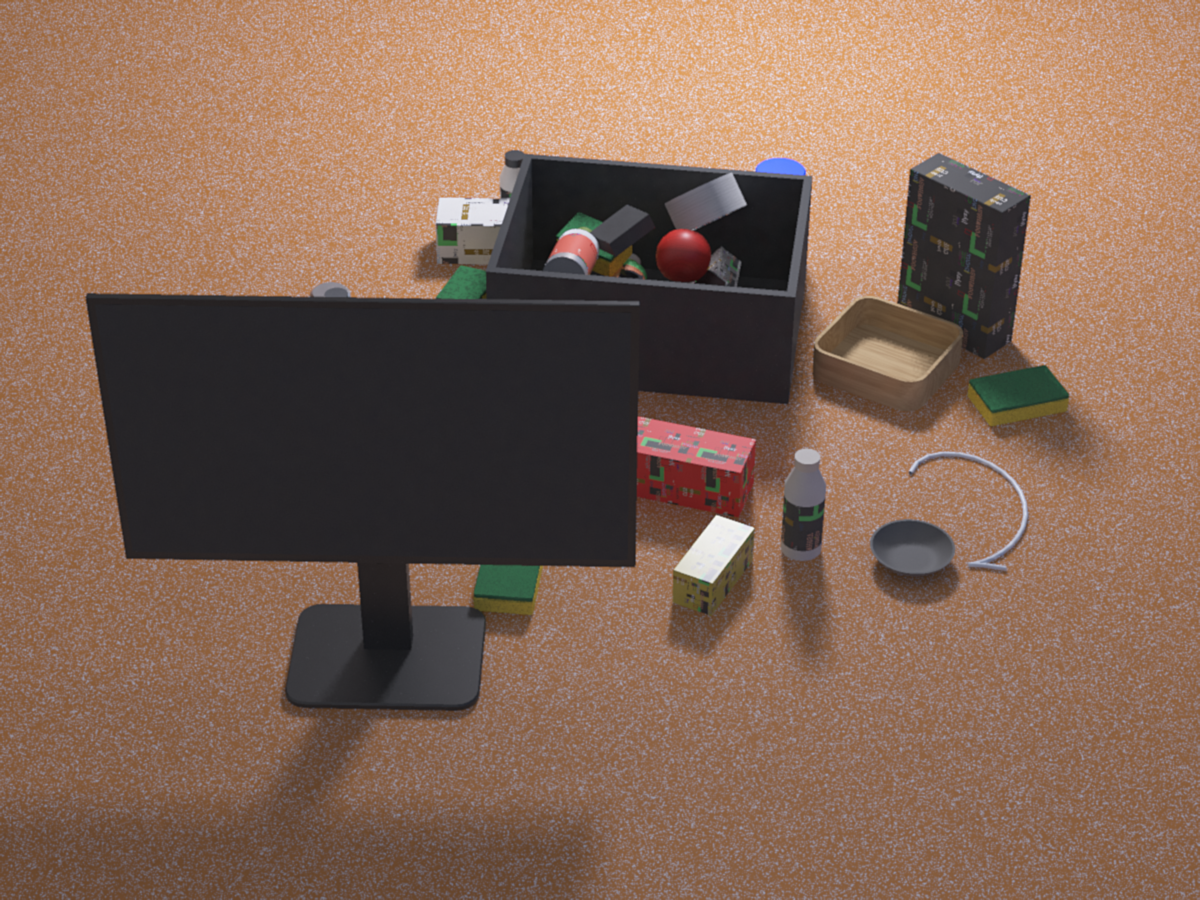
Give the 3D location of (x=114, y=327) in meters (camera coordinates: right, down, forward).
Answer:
(-0.501, -0.126, 2.457)

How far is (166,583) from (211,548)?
0.23 m

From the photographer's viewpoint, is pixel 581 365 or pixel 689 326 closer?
pixel 581 365

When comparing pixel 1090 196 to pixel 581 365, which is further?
pixel 1090 196

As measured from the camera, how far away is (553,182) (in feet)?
10.88

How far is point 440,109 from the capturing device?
3744 mm

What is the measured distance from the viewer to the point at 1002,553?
2884 millimetres

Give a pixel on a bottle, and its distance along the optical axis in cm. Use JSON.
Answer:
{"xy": [803, 508], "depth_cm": 282.9}

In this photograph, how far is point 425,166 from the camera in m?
3.61

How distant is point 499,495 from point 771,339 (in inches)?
24.46

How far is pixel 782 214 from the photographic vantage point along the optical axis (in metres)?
3.29

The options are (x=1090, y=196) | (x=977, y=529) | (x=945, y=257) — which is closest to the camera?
(x=977, y=529)

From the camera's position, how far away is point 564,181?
3.31 m

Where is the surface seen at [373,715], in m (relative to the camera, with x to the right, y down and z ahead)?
(-0.254, 0.297, 2.665)

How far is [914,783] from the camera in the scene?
101.72 inches

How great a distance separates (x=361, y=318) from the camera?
244.3 cm

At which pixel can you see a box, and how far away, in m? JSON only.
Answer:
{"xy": [622, 230], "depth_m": 3.184}

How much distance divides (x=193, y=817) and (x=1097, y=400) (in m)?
1.32

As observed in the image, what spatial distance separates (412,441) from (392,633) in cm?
28.7
